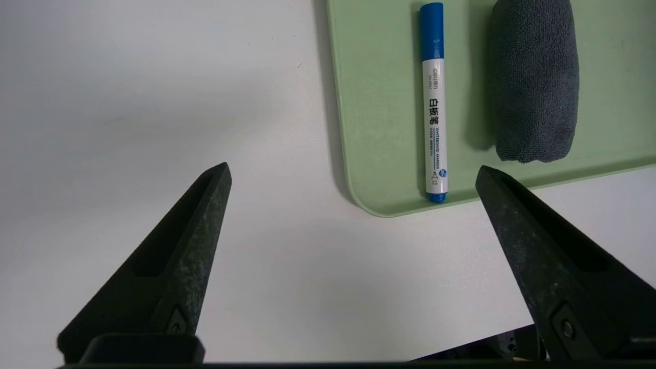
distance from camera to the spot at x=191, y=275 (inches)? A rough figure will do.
Around 3 inches.
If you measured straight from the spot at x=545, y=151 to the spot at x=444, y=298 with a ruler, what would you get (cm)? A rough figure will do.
Around 15 centimeters.
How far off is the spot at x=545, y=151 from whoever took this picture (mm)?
Around 234 millimeters.
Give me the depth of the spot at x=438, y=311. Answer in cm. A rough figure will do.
Around 29 centimeters.
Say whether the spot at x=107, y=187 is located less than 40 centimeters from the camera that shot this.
Yes.
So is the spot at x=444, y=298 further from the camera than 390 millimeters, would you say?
No.
